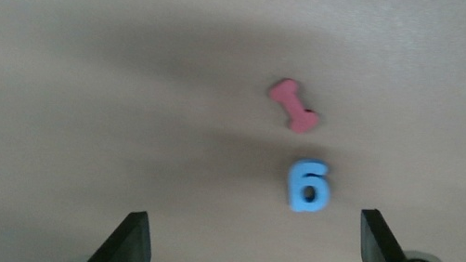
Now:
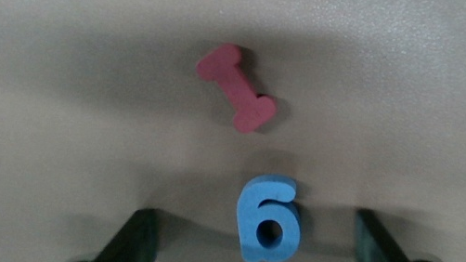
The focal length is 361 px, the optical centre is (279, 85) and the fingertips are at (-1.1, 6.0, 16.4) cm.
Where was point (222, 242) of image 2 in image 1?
[275, 194]
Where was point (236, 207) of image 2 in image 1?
[287, 176]
